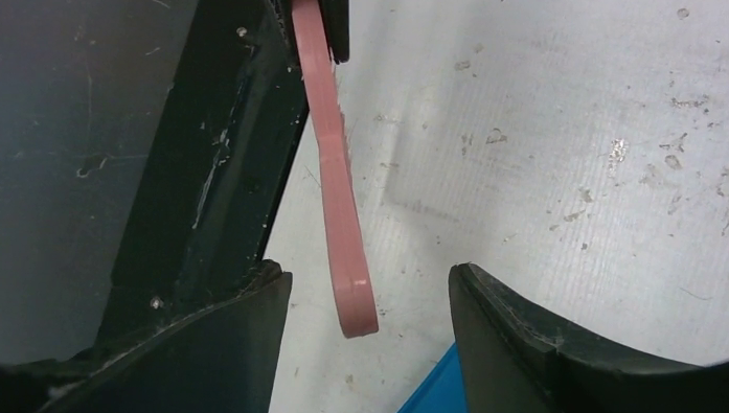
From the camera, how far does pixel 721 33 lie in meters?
0.286

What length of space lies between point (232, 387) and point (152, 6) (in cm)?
44.2

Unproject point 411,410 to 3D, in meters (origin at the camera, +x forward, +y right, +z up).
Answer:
(0.312, 0.033, -0.142)

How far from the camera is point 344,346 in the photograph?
1.095ft

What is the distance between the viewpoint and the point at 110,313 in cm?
40.0

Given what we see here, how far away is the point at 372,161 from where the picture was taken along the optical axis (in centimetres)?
34.7

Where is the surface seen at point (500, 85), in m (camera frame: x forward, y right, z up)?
(0.325, 0.098, 0.087)

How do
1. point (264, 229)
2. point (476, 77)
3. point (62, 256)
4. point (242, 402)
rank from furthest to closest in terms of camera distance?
point (62, 256)
point (264, 229)
point (476, 77)
point (242, 402)

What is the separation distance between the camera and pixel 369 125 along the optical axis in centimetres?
35.1

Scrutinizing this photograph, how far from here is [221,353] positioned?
0.088 meters

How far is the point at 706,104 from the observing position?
283 millimetres

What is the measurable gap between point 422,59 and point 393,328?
20.2 cm

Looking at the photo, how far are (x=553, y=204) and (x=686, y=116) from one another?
99mm

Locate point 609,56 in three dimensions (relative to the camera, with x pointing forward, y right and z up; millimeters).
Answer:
(305, 166, 102)

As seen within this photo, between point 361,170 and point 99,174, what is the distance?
0.838 feet

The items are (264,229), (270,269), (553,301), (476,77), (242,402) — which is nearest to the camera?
(242,402)

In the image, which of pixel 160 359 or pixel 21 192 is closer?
pixel 160 359

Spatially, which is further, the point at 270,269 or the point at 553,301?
the point at 553,301

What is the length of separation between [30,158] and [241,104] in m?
0.241

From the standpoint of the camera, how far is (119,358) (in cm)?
7.1

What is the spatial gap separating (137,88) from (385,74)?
9.34 inches

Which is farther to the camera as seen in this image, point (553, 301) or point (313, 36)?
point (553, 301)

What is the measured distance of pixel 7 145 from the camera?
1.539 feet
